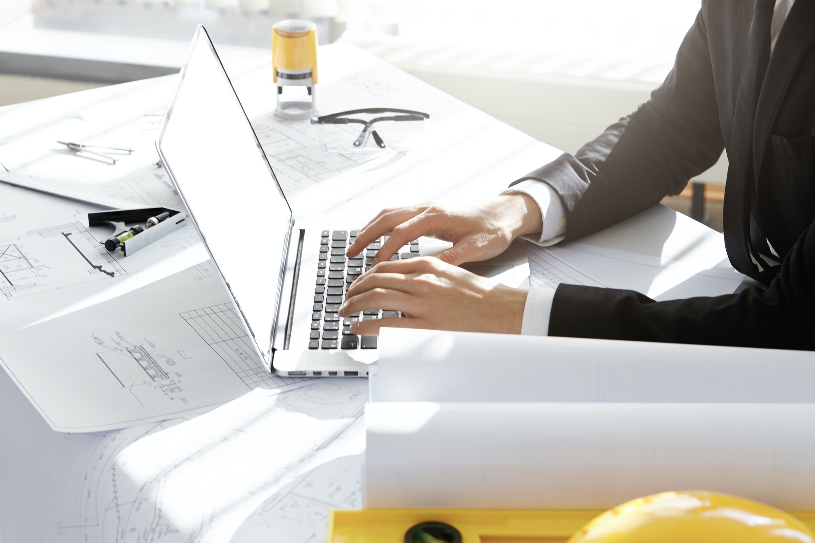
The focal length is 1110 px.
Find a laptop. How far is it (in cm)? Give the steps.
Position in the image: (269, 235)
Edge pixels: (175, 91), (364, 375)
Apparent size = sqrt((364 - 175)**2 + (375 - 91)**2) = 341 px
Actual size ~ 30.8 cm
Depth = focal length * actual size / apparent size = 1110 * 30.8 / 341 = 100.3 cm
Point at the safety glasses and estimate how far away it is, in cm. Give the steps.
Position in the image: (372, 130)
Edge pixels: (312, 124), (428, 126)
Apparent size = sqrt((428 - 312)**2 + (126 - 124)**2) = 116 px
Actual size ~ 14.9 cm
Depth = focal length * actual size / apparent size = 1110 * 14.9 / 116 = 142.6 cm
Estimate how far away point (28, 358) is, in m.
0.96
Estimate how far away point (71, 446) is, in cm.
90.5
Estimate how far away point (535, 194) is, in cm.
116.5
